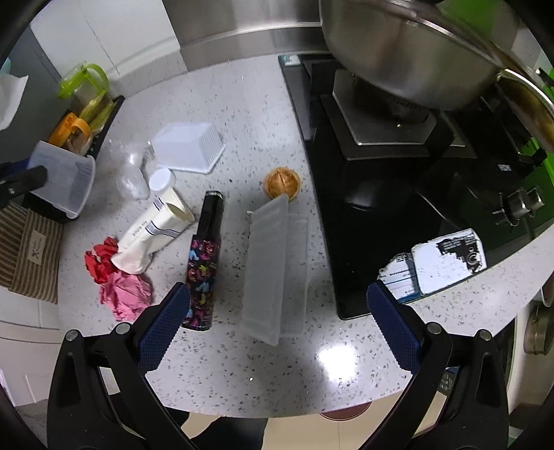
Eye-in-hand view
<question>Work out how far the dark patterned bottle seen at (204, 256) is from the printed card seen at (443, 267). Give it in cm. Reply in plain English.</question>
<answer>My estimate is 23 centimeters.</answer>
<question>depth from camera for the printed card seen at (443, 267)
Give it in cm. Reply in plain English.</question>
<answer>Approximately 16 centimeters.</answer>
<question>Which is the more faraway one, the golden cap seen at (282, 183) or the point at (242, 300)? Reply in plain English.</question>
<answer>The farther one is the golden cap seen at (282, 183).</answer>
